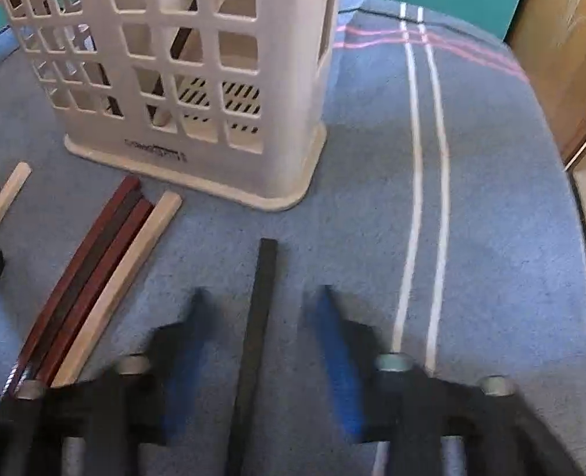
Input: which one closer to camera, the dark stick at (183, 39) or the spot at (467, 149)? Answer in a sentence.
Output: Looking at the dark stick at (183, 39) and the spot at (467, 149), the camera sits closer to the dark stick at (183, 39).
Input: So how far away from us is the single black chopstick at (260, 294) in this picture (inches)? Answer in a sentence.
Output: Seen from the camera, the single black chopstick at (260, 294) lies at a depth of 4.9 inches.
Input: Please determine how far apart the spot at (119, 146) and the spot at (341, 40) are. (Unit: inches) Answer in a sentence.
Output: The Euclidean distance from the spot at (119, 146) to the spot at (341, 40) measures 5.7 inches.
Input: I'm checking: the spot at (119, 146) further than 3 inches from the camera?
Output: Yes.
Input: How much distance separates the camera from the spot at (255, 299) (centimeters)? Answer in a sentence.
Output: From the viewpoint of this photo, the spot at (255, 299) is 12.3 centimeters away.
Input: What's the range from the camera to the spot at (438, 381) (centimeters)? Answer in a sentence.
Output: Looking through the camera, the spot at (438, 381) is about 7.5 centimeters away.
